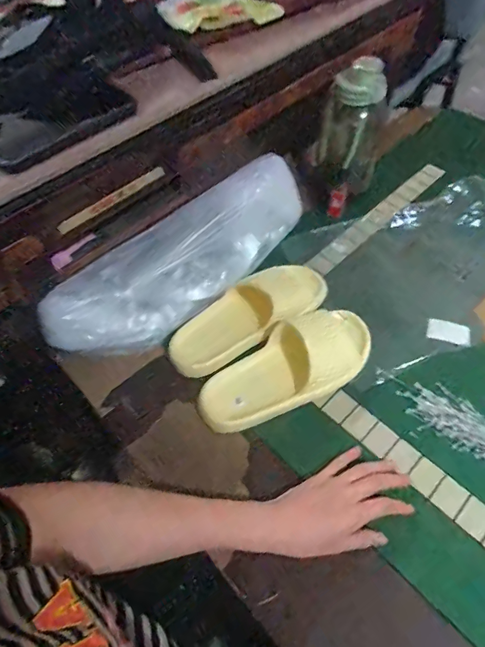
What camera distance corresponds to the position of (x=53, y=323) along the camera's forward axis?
0.522m

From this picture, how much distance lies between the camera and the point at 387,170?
2.591ft

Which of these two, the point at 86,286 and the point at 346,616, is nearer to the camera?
the point at 346,616

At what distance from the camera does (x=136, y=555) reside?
1.307 feet

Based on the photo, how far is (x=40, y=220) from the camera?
0.437 meters

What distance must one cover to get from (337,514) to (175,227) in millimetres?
410

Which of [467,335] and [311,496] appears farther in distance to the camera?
[467,335]

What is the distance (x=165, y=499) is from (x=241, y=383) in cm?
16.8

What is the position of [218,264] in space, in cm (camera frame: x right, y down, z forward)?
(-3.5, -8.8, 60.8)

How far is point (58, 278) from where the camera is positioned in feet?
1.620

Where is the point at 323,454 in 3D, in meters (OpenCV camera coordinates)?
(0.098, 0.159, 0.495)

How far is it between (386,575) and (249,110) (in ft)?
1.950

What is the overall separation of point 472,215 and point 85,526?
74.6 cm

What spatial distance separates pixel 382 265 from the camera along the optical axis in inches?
26.34

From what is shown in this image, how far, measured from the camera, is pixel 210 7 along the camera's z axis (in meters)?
0.559

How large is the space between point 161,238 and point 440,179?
1.924 ft

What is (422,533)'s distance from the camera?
43.7 cm

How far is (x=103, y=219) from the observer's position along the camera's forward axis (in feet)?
1.634

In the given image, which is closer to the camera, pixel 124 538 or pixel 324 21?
pixel 124 538

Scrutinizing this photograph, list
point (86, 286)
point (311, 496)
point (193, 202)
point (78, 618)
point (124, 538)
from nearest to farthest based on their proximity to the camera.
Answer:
point (78, 618) < point (124, 538) < point (311, 496) < point (86, 286) < point (193, 202)

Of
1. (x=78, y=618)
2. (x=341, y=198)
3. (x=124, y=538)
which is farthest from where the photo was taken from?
(x=341, y=198)

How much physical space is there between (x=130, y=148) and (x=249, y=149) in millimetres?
203

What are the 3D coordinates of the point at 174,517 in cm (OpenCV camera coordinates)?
(-6.9, 19.6, 41.3)
